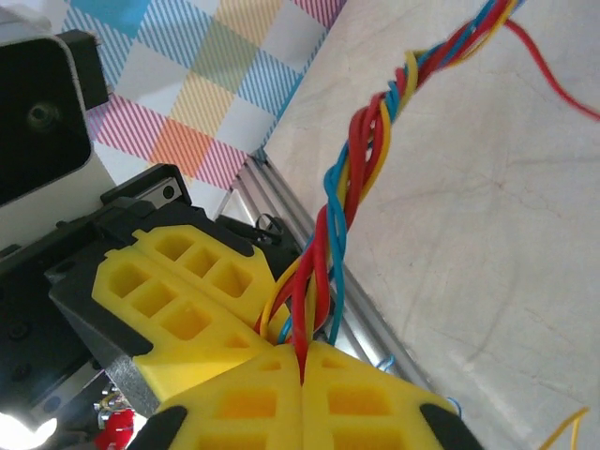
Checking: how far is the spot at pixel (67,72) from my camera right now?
10.0 cm
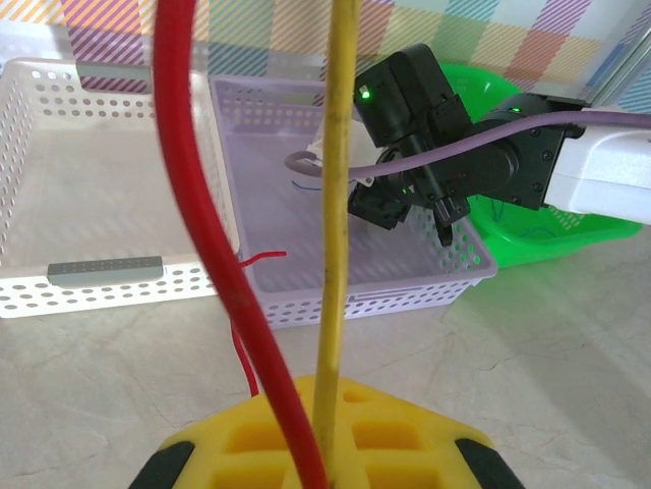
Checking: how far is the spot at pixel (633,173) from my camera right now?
23.6 cm
